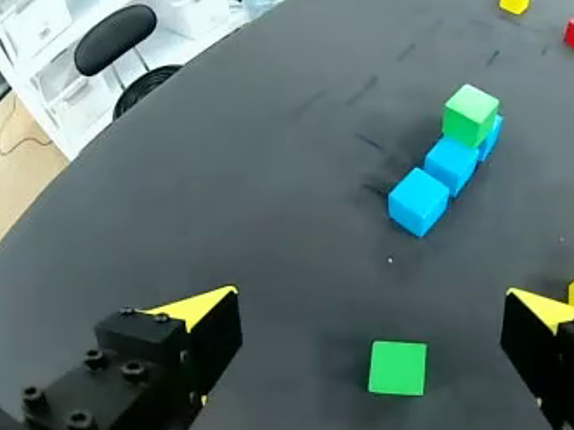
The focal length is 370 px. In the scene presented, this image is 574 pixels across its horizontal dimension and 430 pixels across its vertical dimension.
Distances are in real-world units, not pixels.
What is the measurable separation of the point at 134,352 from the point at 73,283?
27.4 cm

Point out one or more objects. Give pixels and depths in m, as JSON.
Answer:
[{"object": "loose green cube", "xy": [399, 366], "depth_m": 0.182}]

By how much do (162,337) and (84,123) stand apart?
5.192ft

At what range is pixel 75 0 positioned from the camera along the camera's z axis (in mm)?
1235

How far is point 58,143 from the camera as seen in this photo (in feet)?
4.35

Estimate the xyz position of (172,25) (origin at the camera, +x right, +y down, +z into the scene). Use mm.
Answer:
(-589, -858, 1512)

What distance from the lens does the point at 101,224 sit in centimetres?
31.9

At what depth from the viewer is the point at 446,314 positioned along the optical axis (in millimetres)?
214

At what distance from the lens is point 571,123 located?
0.25 meters

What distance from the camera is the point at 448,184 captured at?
24.3 centimetres

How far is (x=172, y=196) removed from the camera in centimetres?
31.5

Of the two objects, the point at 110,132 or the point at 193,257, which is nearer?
the point at 193,257

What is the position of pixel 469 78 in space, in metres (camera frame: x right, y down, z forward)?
(0.176, -0.133, 0.307)

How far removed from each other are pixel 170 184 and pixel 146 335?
26.2 cm

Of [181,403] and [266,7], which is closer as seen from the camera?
[181,403]

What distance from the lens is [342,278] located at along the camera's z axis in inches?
9.65

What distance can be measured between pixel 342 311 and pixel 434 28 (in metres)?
0.33

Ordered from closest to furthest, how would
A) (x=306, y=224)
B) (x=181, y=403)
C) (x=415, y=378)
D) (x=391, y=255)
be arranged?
(x=181, y=403), (x=415, y=378), (x=391, y=255), (x=306, y=224)
